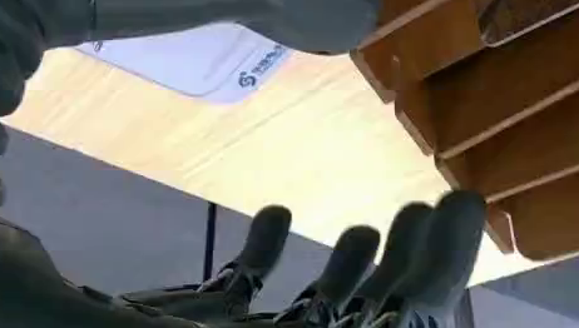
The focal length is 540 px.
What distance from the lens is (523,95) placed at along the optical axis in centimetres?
17.5

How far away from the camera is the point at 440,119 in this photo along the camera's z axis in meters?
0.20

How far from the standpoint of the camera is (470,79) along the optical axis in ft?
0.64

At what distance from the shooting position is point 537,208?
21.0 centimetres

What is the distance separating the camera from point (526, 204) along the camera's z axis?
21.4cm

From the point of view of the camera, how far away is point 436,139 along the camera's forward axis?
0.20m

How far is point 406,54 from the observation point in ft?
0.65

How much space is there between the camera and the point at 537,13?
0.14 m

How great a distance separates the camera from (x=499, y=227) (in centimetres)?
21.5

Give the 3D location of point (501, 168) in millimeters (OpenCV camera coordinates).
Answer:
(80, 1, 197)
